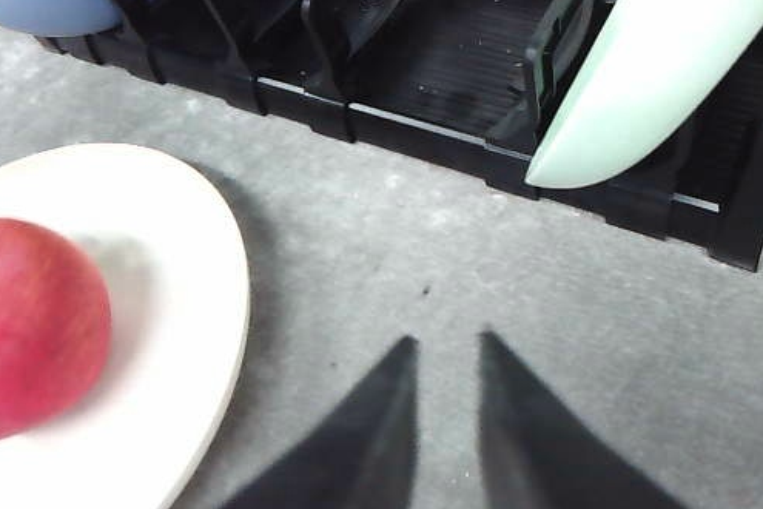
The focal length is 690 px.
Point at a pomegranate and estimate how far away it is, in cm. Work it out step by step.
Position in the image: (26, 312)
Endpoints: (25, 222), (25, 428)
Apparent size = 428 - 222 = 206 px
Physical size: about 7.0 cm
Depth = focal length * physical size / apparent size = 690 * 7.0 / 206 = 23.4 cm
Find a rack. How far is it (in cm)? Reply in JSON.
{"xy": [435, 53], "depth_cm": 33.5}
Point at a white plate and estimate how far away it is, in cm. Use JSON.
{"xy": [88, 478], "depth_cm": 25.7}
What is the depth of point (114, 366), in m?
0.282
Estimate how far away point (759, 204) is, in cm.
21.9
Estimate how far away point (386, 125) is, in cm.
30.1
